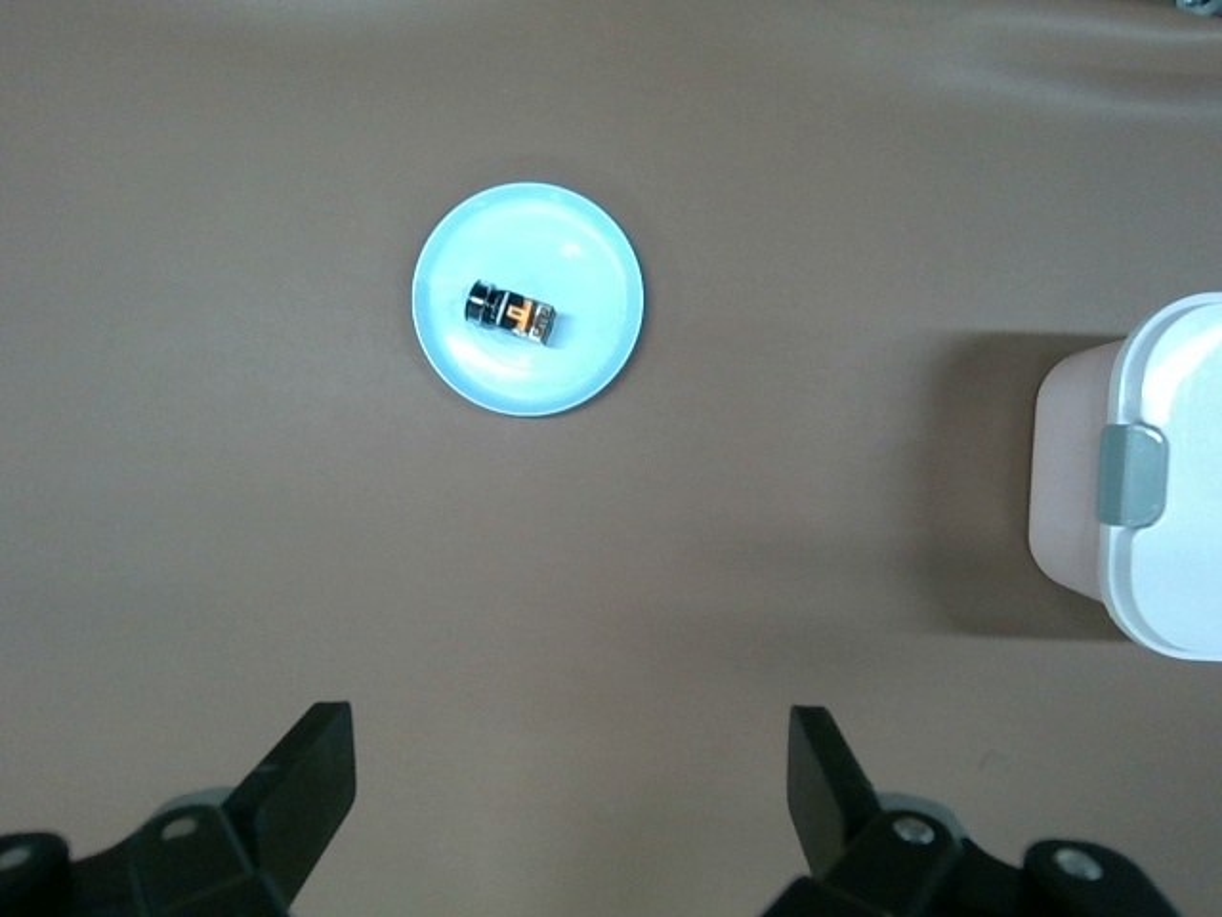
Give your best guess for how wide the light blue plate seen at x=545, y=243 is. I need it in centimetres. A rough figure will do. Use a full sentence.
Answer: The real-world width of the light blue plate seen at x=545, y=243 is close to 18 centimetres.
